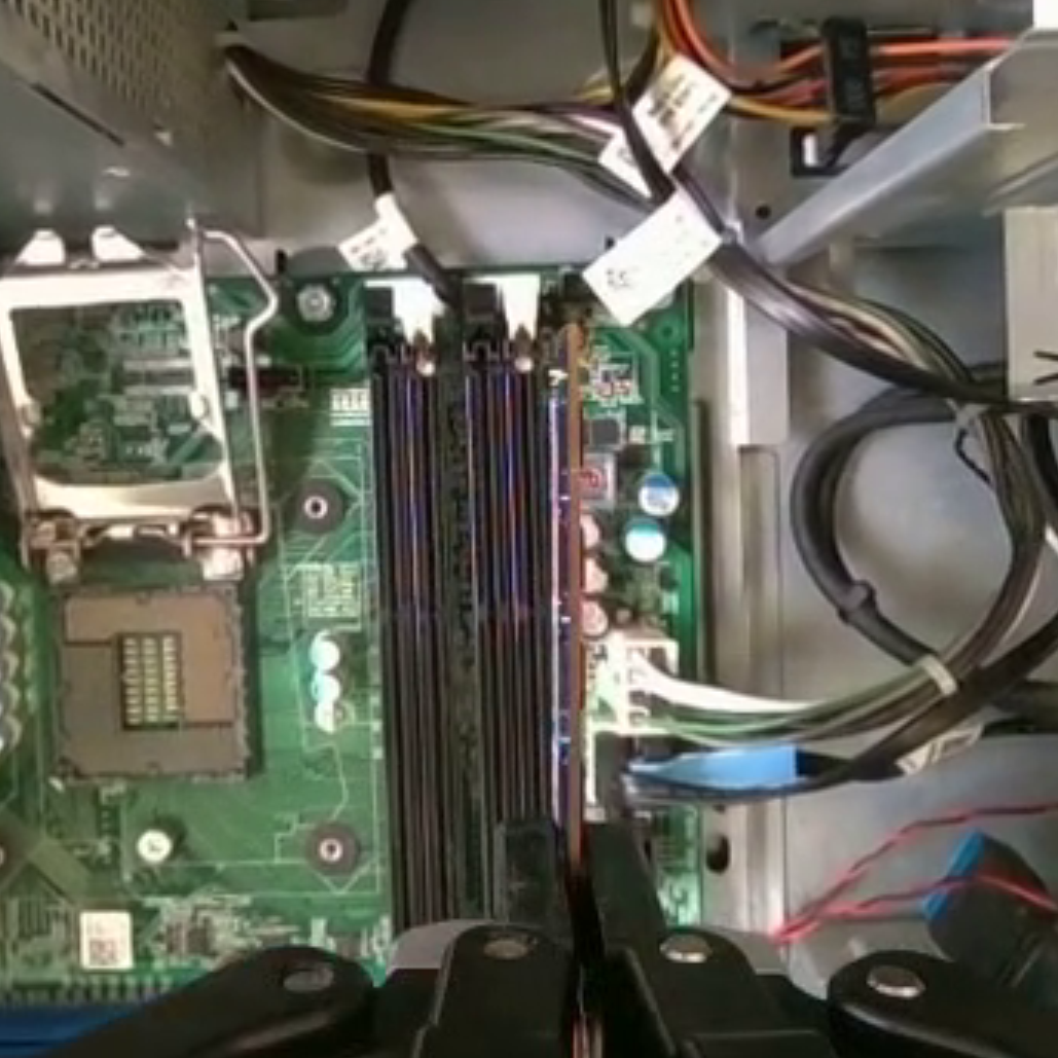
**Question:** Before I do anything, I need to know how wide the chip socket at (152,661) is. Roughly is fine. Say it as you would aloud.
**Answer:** Four centimetres.

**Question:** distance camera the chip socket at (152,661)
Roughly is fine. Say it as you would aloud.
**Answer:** Twenty-six centimetres.

